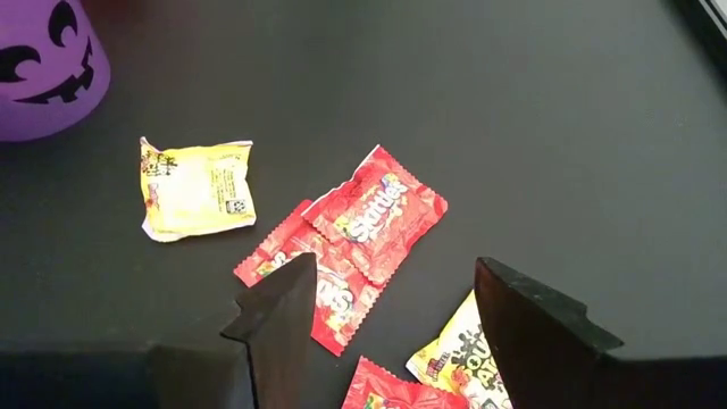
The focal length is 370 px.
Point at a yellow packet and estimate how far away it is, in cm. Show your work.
Location: (195, 191)
Edge pixels: (142, 190), (248, 187)
Apparent span = sqrt((248 - 142)**2 + (190 - 187)**2) = 106 px
Actual span ~ 6.8 cm
Depth = focal length * actual span / apparent span = 370 * 6.8 / 106 = 23.7 cm
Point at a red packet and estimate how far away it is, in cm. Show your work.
Location: (375, 215)
Edge pixels: (345, 181), (412, 244)
Apparent span = sqrt((412 - 345)**2 + (244 - 181)**2) = 92 px
Actual span ~ 6.6 cm
Depth = focal length * actual span / apparent span = 370 * 6.6 / 92 = 26.5 cm
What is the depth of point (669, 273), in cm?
26.9
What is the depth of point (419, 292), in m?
0.24
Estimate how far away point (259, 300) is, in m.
0.08
